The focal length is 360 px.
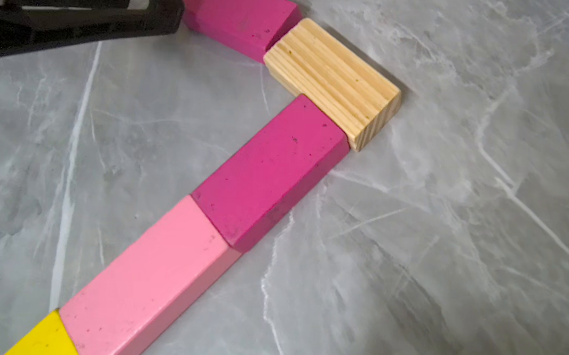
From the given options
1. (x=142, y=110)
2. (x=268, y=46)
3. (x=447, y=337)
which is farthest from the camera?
(x=142, y=110)

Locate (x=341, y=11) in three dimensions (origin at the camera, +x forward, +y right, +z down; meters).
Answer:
(0.185, 0.031, -0.081)

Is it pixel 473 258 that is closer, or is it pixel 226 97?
pixel 473 258

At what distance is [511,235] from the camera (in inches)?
4.94

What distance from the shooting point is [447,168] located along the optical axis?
14.1cm

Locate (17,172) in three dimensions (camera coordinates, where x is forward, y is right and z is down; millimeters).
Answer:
(200, -125, -2)

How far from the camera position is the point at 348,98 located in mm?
150

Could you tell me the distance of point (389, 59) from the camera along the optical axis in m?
0.168

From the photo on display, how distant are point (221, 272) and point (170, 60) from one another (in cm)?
11.1

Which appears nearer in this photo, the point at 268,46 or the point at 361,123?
the point at 361,123

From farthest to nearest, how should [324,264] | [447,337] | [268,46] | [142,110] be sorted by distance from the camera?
[142,110]
[268,46]
[324,264]
[447,337]

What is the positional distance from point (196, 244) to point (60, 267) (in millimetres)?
70

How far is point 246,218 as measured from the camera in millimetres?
143

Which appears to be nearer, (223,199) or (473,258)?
(473,258)

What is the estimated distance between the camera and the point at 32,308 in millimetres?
173

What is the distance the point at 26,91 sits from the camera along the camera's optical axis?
21.9 centimetres

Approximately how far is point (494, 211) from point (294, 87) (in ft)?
0.317

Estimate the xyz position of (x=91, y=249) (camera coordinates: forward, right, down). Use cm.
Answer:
(17.5, -8.1, 2.9)

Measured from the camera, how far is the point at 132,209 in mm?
176

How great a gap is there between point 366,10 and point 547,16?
88 mm

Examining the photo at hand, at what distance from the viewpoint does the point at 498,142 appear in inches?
5.46

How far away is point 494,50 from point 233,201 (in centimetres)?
13.4

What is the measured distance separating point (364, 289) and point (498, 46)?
0.399ft
